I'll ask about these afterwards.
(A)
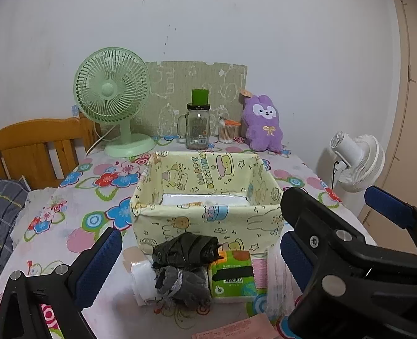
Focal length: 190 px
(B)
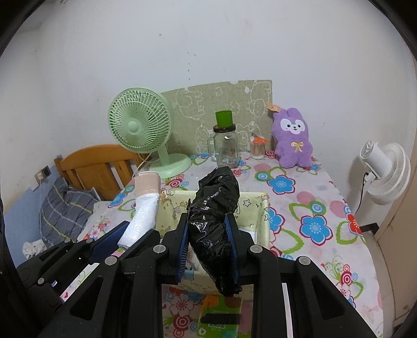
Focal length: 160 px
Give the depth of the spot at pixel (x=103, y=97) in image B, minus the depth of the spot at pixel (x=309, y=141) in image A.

-223 mm

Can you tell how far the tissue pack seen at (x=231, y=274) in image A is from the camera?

209 mm

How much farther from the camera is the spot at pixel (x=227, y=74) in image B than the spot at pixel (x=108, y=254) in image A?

398 mm

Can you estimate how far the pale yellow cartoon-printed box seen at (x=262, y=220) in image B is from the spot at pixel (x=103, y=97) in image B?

824 mm

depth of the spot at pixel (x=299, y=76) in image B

428 mm

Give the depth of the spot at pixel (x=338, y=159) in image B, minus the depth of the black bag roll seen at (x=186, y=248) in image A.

372 mm

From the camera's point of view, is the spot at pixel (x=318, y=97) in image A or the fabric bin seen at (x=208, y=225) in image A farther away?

the spot at pixel (x=318, y=97) in image A

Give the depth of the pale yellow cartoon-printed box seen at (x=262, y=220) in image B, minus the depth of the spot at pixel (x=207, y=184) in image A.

-144 mm

